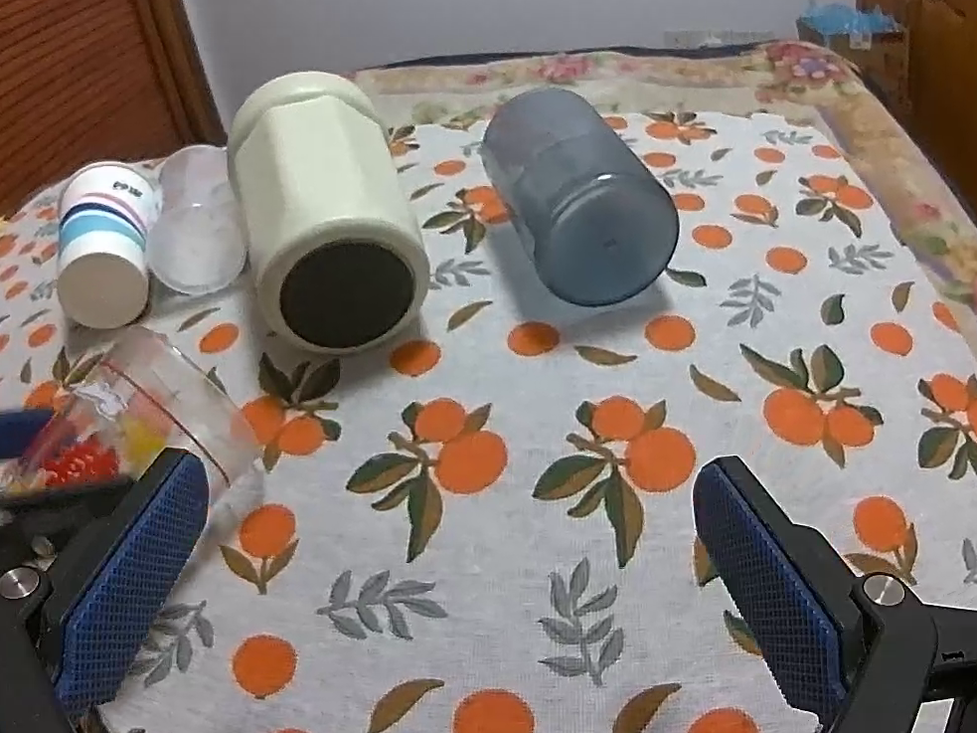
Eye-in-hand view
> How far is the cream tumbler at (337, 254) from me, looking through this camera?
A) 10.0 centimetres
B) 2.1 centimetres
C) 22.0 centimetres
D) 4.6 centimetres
C)
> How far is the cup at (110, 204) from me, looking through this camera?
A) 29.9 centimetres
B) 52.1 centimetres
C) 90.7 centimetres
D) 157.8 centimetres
A)
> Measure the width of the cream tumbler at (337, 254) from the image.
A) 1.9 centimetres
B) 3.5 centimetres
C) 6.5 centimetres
C)
